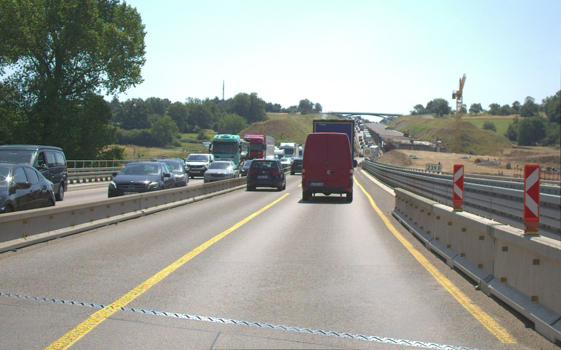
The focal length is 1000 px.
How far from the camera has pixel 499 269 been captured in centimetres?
1166

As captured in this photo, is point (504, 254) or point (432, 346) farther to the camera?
point (504, 254)

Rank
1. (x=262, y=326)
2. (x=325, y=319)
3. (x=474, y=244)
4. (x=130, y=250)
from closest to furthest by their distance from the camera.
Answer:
(x=262, y=326), (x=325, y=319), (x=474, y=244), (x=130, y=250)

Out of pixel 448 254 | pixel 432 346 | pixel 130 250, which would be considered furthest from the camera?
pixel 130 250

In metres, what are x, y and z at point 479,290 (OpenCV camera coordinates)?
(2.43, 1.43, 12.09)

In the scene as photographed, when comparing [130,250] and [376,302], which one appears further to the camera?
[130,250]

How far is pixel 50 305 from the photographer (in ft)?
33.7

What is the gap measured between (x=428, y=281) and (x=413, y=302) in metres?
2.03

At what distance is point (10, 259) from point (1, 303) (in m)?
4.57

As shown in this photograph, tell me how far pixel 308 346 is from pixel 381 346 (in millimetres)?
610

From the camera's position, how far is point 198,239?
1897cm

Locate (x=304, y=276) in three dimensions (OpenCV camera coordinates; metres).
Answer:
(0.34, 1.39, 13.22)

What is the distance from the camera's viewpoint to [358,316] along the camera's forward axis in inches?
389

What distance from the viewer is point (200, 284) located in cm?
1234

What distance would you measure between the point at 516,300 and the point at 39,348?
4939mm

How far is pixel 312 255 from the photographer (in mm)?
16327

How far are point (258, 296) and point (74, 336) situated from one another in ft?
10.5

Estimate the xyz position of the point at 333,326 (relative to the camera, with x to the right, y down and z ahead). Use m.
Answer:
(0.51, 1.43, 9.27)

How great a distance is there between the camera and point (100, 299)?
10.8 metres

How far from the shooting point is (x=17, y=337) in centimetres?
834

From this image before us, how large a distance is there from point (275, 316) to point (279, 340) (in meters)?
1.28

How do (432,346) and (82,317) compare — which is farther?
(82,317)

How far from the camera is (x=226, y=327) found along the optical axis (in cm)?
912
